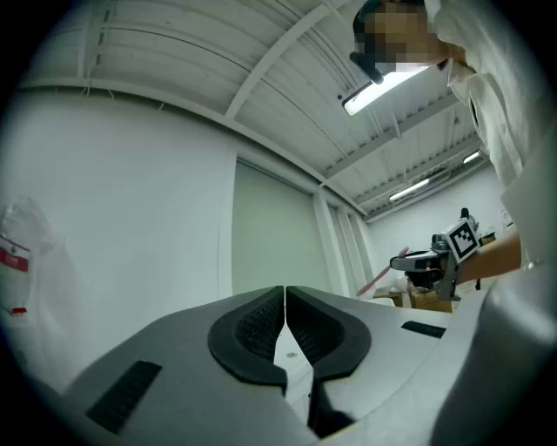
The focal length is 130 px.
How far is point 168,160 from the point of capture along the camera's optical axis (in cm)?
79.4

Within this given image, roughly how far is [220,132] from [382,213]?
5108 millimetres

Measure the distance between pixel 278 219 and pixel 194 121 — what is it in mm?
1534

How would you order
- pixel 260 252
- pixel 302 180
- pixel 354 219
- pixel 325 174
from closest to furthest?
pixel 260 252, pixel 302 180, pixel 325 174, pixel 354 219

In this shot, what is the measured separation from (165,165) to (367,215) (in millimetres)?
5267

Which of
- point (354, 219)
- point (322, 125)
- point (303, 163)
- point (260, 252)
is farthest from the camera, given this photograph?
point (354, 219)

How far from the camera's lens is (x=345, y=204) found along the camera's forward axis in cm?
322.8

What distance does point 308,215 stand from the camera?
7.100ft

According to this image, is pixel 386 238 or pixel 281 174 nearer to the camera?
pixel 281 174

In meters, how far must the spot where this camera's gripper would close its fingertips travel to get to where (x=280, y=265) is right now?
1.342

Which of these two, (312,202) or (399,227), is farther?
(399,227)

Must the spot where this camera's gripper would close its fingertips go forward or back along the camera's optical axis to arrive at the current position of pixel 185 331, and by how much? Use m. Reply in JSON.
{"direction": "back", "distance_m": 0.063}

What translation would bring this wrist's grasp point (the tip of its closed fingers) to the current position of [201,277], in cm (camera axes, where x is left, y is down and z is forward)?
(49.6, 28.4, 59.9)

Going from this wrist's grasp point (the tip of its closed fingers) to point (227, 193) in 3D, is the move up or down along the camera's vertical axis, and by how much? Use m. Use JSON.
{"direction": "up", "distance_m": 0.304}

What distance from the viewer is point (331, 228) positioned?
217.3 centimetres

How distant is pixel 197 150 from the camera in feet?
3.318

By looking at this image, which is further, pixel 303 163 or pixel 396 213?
pixel 396 213

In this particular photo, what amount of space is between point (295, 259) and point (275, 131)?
1.701 metres

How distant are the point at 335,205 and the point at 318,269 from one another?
1818mm

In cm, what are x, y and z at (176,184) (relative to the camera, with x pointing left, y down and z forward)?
(76.1, -28.4, 79.4)

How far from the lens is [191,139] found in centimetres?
99.2

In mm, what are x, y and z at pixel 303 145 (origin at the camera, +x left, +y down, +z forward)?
(-353, -1190, 1839)

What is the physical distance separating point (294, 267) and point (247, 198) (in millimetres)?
977

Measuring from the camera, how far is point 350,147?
6.259 feet

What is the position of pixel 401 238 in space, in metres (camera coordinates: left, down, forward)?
(-4.116, 0.518, 3.514)

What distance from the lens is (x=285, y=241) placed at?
5.154ft

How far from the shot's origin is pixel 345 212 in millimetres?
3032
